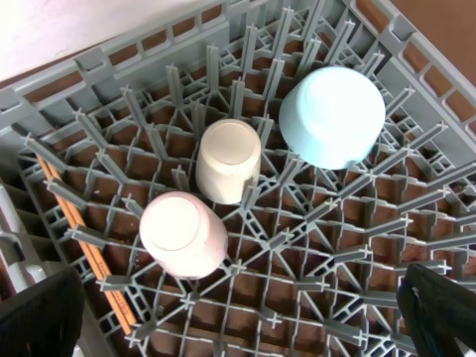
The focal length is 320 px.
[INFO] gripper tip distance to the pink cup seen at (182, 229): 6 inches
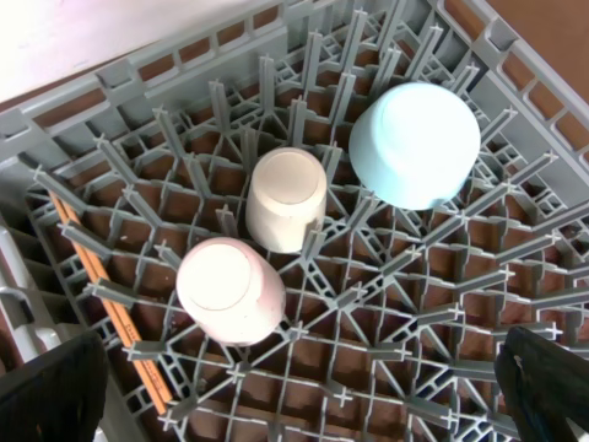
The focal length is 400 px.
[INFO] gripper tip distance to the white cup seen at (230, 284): 6 inches
